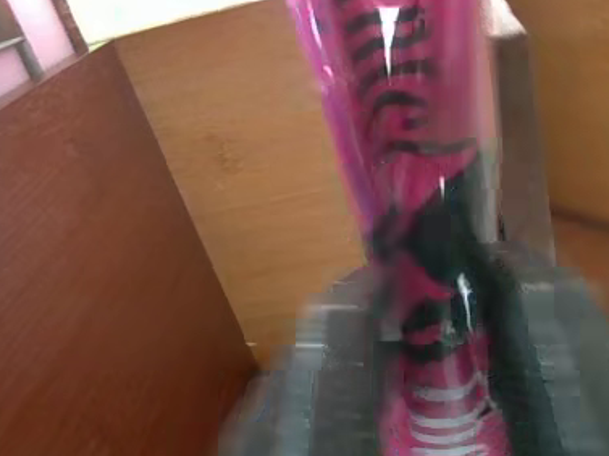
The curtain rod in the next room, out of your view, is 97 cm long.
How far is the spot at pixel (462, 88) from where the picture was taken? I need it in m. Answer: Roughly 0.079m.
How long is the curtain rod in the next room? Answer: 97 cm
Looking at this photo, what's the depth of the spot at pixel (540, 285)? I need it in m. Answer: It's roughly 0.075m from the lens.
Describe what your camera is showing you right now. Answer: A long, shiny pink item with dark stripe-like markings runs down the right side of the view, with blurry grey and black shapes around its lower part. Behind it are flat wood-toned panels, a reddish-brown one on the left and a lighter tan one in the middle. A bright patch shows near the top left.
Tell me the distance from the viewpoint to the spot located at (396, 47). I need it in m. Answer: Somewhere near 0.077m.
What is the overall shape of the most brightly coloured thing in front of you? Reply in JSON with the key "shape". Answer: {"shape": "long and narrow"}
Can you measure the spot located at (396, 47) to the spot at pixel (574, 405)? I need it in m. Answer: It comes to 0.045m.
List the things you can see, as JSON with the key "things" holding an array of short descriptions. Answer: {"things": ["shiny pink item with dark markings", "reddish-brown panel", "light tan wooden panel", "blurry grey and black shapes"]}
